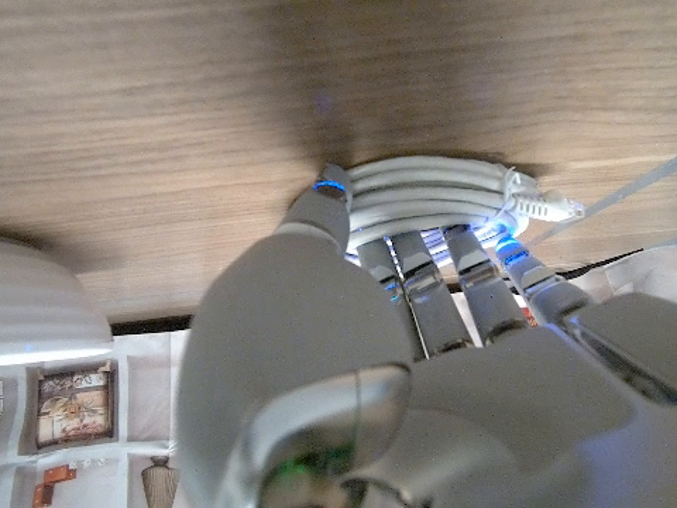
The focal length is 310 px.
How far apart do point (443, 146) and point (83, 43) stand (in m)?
0.10

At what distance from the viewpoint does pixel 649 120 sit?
103 mm

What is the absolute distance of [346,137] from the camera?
0.342ft

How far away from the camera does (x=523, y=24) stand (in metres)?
0.07

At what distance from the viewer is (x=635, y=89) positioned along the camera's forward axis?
88 mm

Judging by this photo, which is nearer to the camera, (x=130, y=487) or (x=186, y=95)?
(x=186, y=95)

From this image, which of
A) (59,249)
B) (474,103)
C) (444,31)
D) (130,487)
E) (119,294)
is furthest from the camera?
(130,487)

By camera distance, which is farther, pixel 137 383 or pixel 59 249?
pixel 137 383

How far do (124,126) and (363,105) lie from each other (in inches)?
2.62

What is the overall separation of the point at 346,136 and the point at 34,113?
8.1 centimetres

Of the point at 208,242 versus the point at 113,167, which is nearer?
the point at 113,167

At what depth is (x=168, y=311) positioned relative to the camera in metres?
0.38

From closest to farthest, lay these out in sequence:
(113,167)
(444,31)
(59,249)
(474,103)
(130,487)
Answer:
(444,31) < (474,103) < (113,167) < (59,249) < (130,487)

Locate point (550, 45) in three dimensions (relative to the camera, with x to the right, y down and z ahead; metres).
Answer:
(0.053, -0.048, 0.074)

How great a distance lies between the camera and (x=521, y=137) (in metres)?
0.11

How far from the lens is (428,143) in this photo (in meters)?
0.11

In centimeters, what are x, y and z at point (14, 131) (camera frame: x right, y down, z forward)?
(-8.6, -3.0, 9.7)

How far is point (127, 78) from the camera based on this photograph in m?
0.08

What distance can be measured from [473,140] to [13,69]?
122 mm

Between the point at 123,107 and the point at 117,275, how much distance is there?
0.18 m

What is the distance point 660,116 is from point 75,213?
22.8 cm

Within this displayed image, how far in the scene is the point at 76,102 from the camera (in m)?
0.09

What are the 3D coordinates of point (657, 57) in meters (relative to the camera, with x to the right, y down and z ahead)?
(0.087, -0.049, 0.078)
